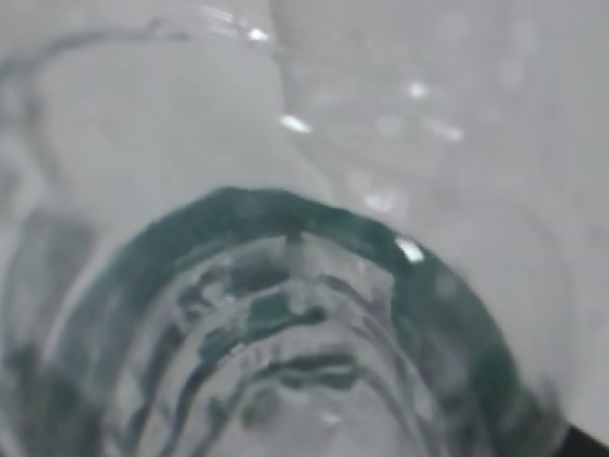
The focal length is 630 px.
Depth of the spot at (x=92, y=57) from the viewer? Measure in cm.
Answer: Around 29.6 centimeters.
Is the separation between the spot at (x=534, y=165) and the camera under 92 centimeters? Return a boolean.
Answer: True
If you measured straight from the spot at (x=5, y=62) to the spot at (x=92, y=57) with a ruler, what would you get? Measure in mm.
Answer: Around 42 millimeters.
